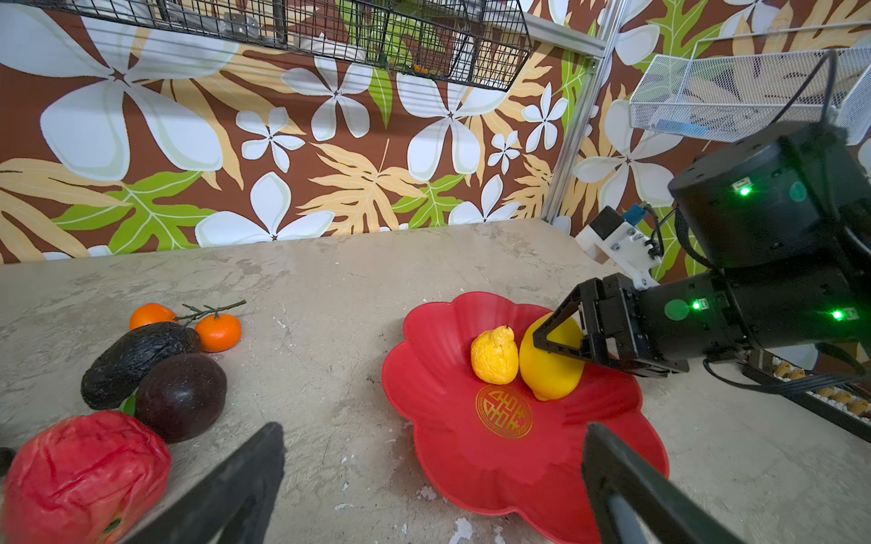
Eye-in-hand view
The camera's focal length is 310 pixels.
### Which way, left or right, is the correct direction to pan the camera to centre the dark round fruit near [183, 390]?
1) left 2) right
1) left

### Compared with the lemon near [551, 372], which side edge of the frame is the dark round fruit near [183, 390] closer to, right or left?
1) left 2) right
1) left

